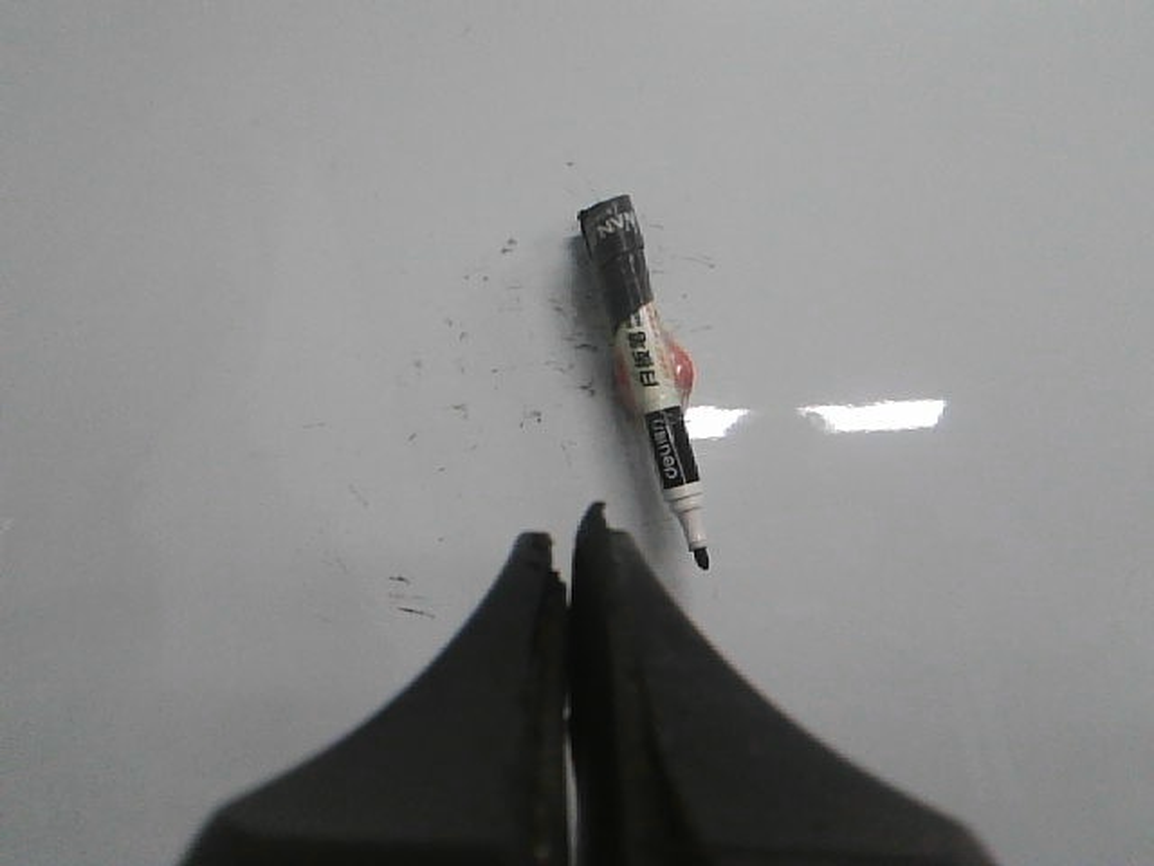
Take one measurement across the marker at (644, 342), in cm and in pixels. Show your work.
True size ≈ 11.2 cm
Edges: (593, 206), (701, 493)
Size in the image = √((701 - 593)² + (493 - 206)²) = 307 px
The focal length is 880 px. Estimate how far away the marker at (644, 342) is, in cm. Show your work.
Depth = focal length × true size / size in the image = 880 × 11.2 / 307 = 32.1 cm
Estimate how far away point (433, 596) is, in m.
0.343
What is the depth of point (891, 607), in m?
0.339
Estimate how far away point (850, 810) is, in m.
0.061
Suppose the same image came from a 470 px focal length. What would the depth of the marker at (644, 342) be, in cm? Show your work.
Depth = focal length × true size / size in the image = 470 × 11.2 / 307 = 17.1 cm
